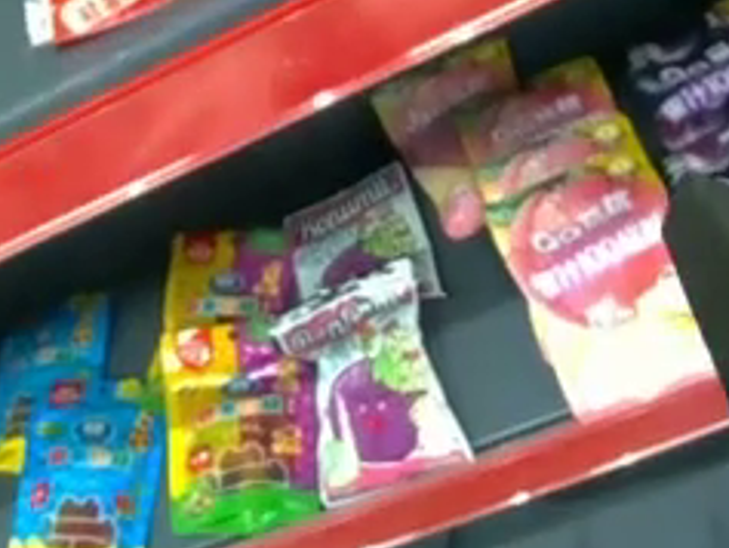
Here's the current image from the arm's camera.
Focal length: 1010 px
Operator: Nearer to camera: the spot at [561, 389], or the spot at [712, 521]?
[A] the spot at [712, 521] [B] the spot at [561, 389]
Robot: [B]
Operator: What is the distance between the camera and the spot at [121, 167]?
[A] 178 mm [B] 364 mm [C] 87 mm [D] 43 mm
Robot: [B]
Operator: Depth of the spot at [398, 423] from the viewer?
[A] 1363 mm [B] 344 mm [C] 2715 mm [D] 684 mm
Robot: [D]
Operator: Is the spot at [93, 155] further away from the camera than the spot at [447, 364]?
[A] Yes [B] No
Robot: [B]
